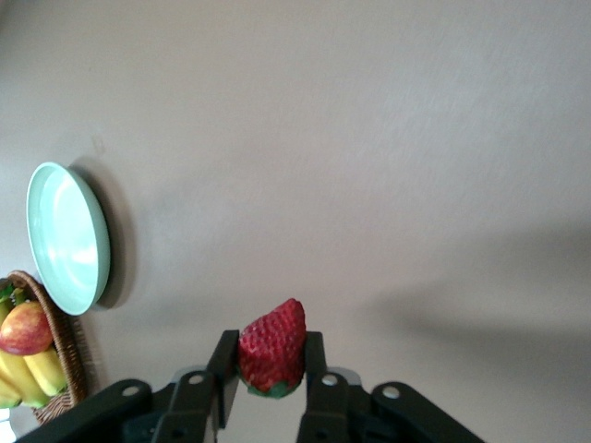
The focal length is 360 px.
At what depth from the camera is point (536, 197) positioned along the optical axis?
0.18 m

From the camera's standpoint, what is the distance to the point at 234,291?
12.64 inches

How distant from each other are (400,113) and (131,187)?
30.6cm

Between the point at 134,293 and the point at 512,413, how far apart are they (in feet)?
1.28

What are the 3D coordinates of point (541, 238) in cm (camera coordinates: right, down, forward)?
(12.5, 0.8, 18.2)

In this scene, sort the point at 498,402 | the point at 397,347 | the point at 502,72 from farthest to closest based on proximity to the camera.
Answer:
1. the point at 397,347
2. the point at 498,402
3. the point at 502,72

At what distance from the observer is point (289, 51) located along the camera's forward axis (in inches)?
9.92

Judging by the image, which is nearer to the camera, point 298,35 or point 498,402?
point 498,402

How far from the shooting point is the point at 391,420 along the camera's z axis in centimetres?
10.1

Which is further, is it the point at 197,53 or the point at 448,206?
the point at 197,53

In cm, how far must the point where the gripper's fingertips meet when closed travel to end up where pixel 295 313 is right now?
2.2

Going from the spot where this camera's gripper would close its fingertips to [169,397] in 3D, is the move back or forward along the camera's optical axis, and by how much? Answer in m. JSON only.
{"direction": "back", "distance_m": 0.049}

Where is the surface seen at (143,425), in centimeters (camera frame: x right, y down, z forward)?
(-4.5, 5.9, 10.4)

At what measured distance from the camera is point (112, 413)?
100 millimetres

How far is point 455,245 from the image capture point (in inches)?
8.15

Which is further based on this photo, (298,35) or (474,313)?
(298,35)

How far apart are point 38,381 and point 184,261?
0.39 meters

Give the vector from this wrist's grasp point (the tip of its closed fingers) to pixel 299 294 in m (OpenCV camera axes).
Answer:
(0.012, -0.004, 0.115)

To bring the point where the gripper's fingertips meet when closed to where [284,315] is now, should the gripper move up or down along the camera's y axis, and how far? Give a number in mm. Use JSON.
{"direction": "up", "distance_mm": 19}

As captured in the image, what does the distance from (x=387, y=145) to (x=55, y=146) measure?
0.47 metres

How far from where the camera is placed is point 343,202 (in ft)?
0.80

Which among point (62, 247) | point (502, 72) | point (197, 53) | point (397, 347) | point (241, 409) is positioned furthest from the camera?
point (62, 247)

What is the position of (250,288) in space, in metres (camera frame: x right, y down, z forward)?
(-0.041, 0.056, 0.308)

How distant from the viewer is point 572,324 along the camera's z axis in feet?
0.59

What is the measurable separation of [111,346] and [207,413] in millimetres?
459

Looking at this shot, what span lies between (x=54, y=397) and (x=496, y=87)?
72.8 cm

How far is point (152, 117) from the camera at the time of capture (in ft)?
1.16
